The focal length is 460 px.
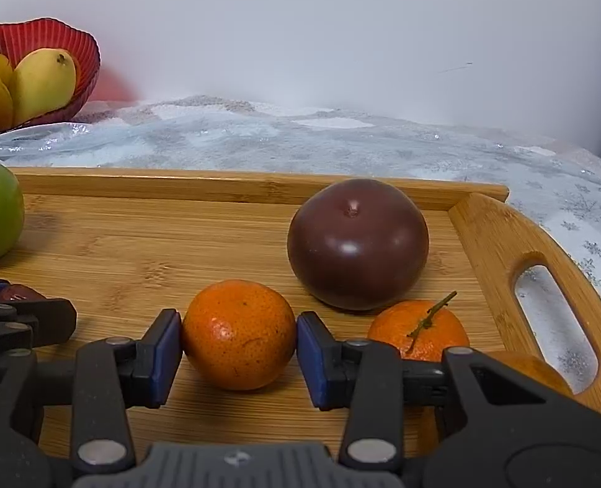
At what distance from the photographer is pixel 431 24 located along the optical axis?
20.64 inches

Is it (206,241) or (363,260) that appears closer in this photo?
(363,260)

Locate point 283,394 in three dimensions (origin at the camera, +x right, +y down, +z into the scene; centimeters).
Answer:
(-0.5, 5.7, 16.8)

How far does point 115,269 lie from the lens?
8.78 inches

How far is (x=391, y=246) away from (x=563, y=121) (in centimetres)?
54.3

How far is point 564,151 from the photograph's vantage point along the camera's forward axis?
1.614ft

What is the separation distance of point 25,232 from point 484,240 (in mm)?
269

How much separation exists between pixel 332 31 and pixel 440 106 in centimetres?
17.4

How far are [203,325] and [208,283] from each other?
0.281ft

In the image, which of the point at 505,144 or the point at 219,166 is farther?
the point at 505,144

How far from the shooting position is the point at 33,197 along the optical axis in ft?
0.91

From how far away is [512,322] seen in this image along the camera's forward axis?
0.20 m

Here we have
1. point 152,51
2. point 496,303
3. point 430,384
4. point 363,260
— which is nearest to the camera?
point 430,384

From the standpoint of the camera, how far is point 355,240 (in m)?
0.19

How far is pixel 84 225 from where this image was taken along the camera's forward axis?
0.834 ft

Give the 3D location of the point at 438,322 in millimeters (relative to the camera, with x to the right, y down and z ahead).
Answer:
(51, 29, 162)

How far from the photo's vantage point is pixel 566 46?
0.52m

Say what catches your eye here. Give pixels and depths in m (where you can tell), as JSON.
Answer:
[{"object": "mango", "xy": [44, 83], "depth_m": 0.399}, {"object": "red bowl", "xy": [15, 54]}, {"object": "stemmed mandarin", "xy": [418, 331], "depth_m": 0.157}]
